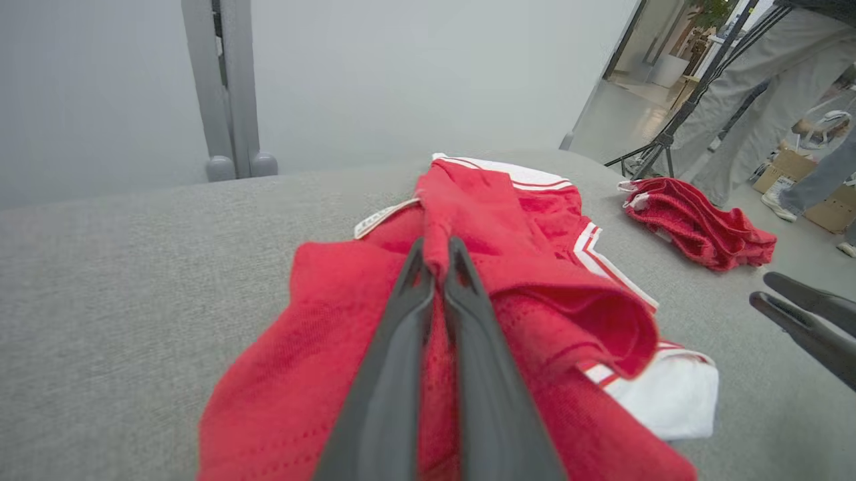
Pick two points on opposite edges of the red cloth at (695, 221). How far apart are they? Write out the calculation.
Actual size ≈ 5.9 cm
Edges: (681, 249), (707, 199)
Apparent size = √((707 - 681)² + (249 - 199)²) = 56 px
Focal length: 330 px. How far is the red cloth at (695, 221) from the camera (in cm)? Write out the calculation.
Depth = focal length · actual size / apparent size = 330 · 5.9 / 56 = 34.8 cm
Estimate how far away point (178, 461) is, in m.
0.121
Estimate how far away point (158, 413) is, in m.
0.131
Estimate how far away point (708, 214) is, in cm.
33.2
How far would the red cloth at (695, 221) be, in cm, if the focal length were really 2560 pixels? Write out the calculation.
Depth = focal length · actual size / apparent size = 2560 · 5.9 / 56 = 269.7 cm
